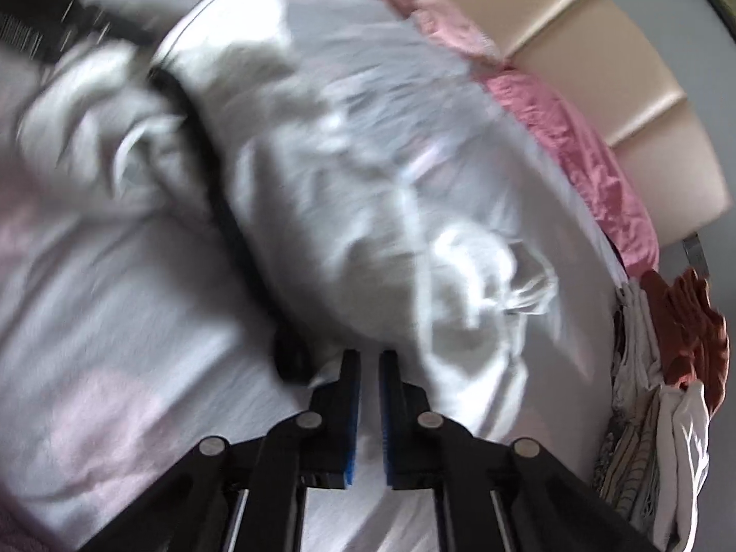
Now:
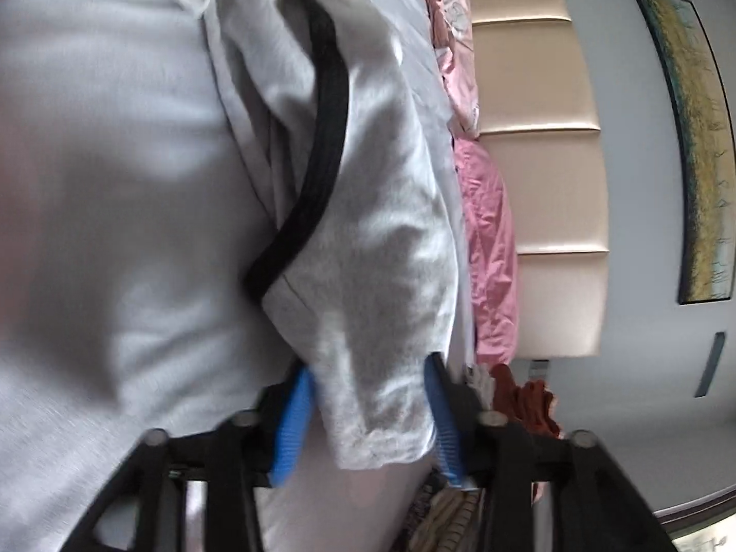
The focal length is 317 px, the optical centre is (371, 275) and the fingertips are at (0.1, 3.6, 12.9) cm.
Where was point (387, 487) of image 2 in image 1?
[555, 432]
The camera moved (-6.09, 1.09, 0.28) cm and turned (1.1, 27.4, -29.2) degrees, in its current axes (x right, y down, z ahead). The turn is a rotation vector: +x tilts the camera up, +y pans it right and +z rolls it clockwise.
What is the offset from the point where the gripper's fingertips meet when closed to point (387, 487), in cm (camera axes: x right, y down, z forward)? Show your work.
Match in image 1: (555, 432)
Lens distortion: too large to triangulate
Depth by eye ≈ 24.8 cm
Right of the camera ≈ 1.5 cm
Down from the camera ≈ 19.9 cm
From the fingertips = (right, down, depth) - fingertips = (1.5, 19.9, 24.8) - (0.1, 3.6, 12.9) = (1.4, 16.3, 11.9) cm
Between the fingers? no
